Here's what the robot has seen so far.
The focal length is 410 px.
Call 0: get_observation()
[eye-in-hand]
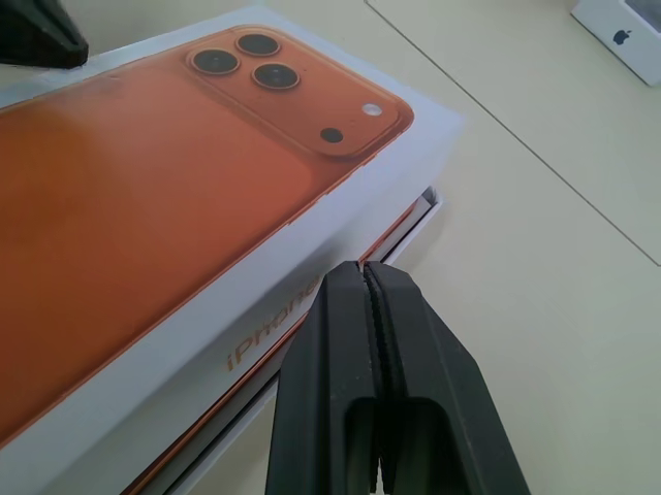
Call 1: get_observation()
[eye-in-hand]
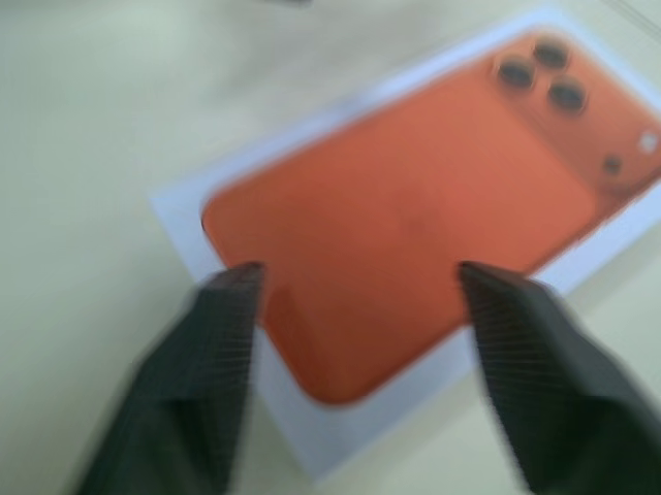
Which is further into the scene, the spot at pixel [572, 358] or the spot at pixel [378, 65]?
the spot at pixel [378, 65]
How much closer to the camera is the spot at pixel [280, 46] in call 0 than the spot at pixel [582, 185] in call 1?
2.7 centimetres
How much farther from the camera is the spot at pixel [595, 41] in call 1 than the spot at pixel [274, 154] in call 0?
10.5 centimetres
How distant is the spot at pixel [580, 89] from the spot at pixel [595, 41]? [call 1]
4.5 centimetres
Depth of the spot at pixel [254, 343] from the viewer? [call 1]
8.9 centimetres
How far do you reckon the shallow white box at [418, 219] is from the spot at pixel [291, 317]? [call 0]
8.1 centimetres
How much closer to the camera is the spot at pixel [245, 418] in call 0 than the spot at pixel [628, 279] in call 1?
4.4 centimetres
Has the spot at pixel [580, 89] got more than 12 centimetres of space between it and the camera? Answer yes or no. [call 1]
yes
